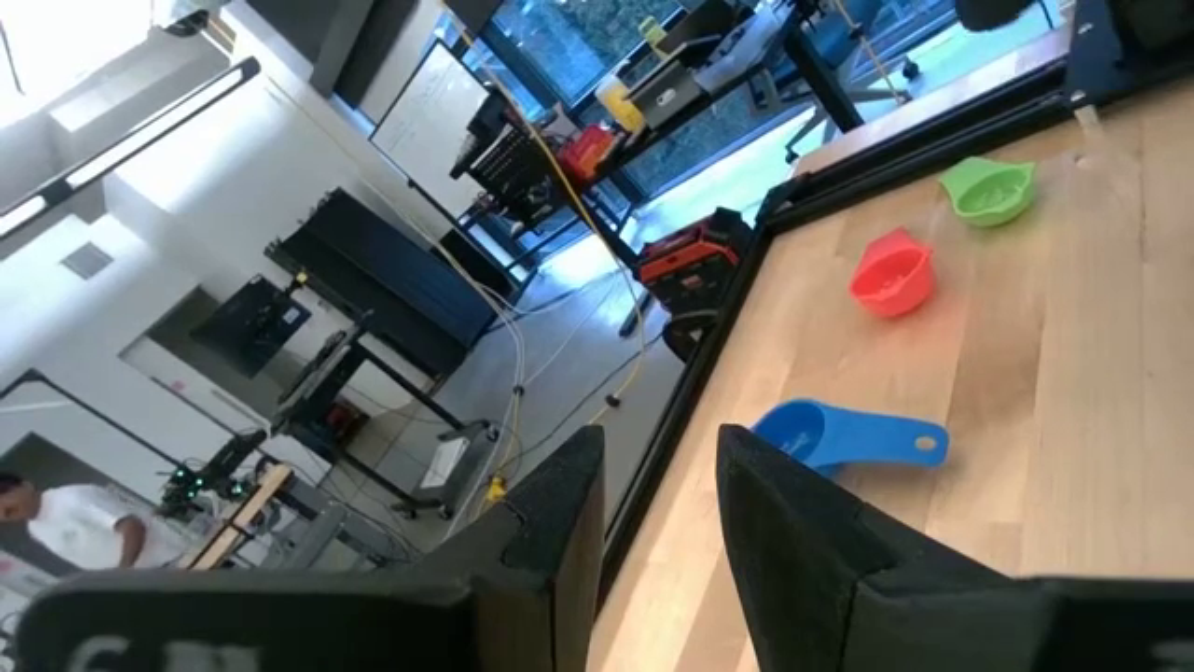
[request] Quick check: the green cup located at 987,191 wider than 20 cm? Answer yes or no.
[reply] no
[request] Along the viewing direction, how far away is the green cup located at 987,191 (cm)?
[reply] 46 cm
